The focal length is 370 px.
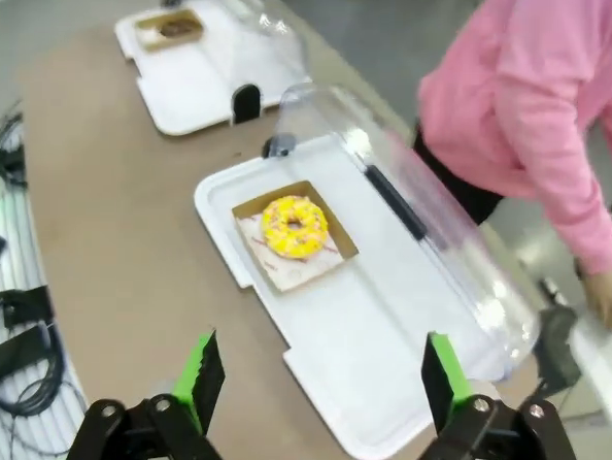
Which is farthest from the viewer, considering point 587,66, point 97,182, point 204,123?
point 204,123

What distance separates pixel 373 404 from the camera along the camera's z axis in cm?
43.2

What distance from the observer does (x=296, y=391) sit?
436 millimetres

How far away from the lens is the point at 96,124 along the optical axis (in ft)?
1.953

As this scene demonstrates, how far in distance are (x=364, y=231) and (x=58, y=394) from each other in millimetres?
581

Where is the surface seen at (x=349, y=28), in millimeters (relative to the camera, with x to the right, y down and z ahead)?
(313, -1479, 2455)

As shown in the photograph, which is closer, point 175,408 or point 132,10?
point 175,408

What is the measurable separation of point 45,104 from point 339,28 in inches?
91.07

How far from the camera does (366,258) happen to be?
0.540m

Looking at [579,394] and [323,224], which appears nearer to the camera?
[323,224]

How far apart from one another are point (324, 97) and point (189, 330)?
338 millimetres

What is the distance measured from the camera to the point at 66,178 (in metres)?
0.532

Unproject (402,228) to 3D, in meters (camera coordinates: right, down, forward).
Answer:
(0.152, -0.003, 0.576)

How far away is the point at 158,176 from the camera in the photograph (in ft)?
1.839

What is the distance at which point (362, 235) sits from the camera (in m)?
0.559

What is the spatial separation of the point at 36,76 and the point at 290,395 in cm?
83.9

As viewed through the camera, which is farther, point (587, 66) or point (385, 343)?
point (385, 343)

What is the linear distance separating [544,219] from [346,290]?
1975mm

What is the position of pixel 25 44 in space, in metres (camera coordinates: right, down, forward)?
(-2.080, -1.378, 1.943)

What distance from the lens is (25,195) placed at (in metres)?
0.655

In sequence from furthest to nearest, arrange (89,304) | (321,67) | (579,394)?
1. (579,394)
2. (321,67)
3. (89,304)

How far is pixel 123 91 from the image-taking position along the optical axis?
64.3cm

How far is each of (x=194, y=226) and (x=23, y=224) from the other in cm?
44.4
